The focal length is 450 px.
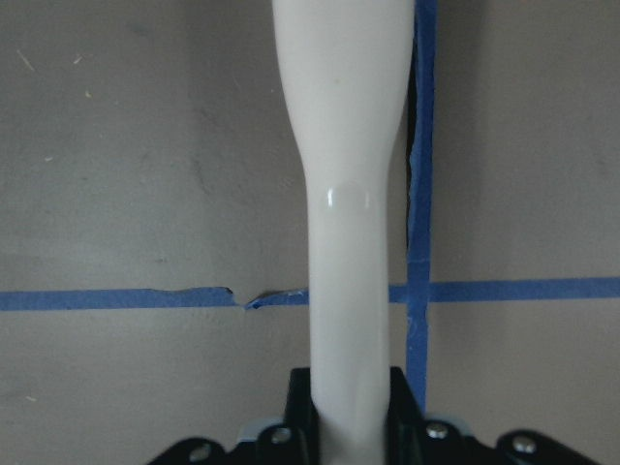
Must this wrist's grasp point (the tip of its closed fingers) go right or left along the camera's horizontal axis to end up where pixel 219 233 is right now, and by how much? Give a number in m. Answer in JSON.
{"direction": "left", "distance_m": 0.052}

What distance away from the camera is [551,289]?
196mm

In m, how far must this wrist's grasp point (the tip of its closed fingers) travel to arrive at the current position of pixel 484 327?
0.081

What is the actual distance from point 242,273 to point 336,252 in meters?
0.086

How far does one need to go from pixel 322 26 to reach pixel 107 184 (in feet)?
0.398

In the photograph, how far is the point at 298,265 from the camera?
200mm

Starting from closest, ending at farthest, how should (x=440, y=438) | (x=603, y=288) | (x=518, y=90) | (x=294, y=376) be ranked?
(x=440, y=438) → (x=294, y=376) → (x=518, y=90) → (x=603, y=288)

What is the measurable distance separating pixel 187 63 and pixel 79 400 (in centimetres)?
17.7

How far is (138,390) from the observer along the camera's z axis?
227mm

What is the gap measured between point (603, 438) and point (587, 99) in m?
0.164

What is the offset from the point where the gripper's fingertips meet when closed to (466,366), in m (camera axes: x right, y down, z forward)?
(0.061, 0.004, 0.051)

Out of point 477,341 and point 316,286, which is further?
point 477,341

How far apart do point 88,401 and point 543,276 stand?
22.9cm

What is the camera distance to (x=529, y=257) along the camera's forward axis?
0.192m

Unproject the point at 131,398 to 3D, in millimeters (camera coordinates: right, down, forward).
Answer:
(-92, 84, 229)

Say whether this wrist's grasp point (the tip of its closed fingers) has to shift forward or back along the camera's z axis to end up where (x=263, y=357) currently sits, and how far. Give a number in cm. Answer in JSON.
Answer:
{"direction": "forward", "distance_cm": 5.6}

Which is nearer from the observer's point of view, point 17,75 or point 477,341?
point 17,75

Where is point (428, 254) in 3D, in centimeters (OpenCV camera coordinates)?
(5.1, 0.9, 19.4)

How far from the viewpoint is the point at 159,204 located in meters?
0.195

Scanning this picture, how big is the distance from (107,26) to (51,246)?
99 millimetres

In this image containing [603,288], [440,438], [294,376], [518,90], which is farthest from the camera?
[603,288]

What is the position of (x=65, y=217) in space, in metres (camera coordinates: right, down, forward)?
(-0.109, -0.007, 0.199)

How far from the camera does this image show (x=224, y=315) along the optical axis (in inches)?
8.27

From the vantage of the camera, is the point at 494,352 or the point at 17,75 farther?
the point at 494,352

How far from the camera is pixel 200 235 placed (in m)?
0.198

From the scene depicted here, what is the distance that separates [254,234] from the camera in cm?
19.6

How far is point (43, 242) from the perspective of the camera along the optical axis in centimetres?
20.4
